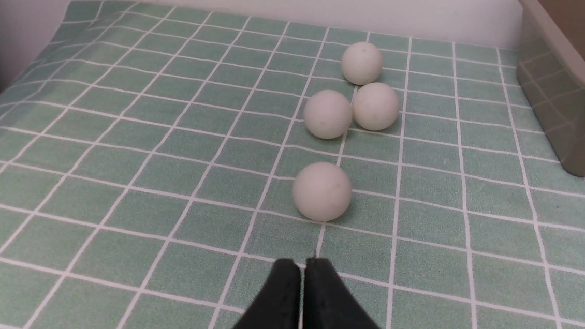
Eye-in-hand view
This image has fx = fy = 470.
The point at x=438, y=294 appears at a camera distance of twenty-nine centimetres.
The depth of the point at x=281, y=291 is ten centimetres.
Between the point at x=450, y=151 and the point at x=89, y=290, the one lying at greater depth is the point at x=450, y=151.
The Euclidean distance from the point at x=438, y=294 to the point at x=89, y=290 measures twenty-one centimetres.
